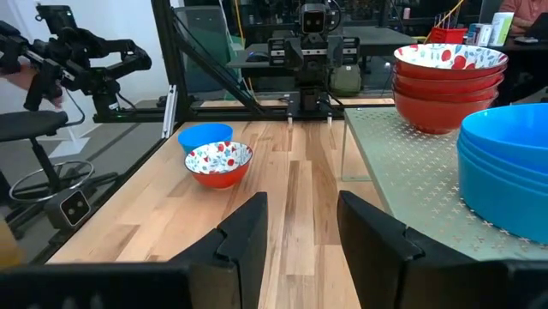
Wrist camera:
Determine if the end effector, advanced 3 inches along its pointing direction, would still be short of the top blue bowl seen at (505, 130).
yes
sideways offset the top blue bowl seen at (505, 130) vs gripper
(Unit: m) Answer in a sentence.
The left-right offset of the top blue bowl seen at (505, 130) with respect to the end effector is 0.183 meters right.
